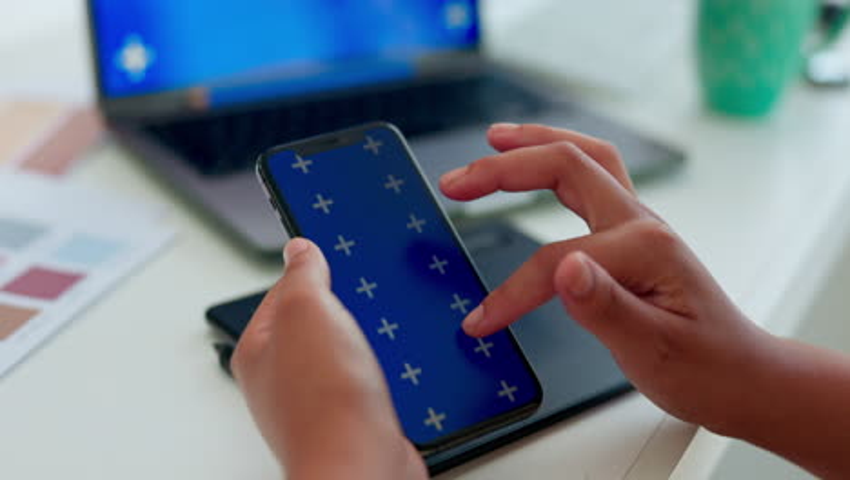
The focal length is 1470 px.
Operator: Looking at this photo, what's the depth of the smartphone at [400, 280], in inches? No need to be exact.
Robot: 24 in
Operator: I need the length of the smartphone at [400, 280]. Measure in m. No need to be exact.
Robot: 0.14 m
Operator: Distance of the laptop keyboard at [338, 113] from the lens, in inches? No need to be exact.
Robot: 35 in
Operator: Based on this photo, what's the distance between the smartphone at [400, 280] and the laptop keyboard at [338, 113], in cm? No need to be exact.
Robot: 30 cm
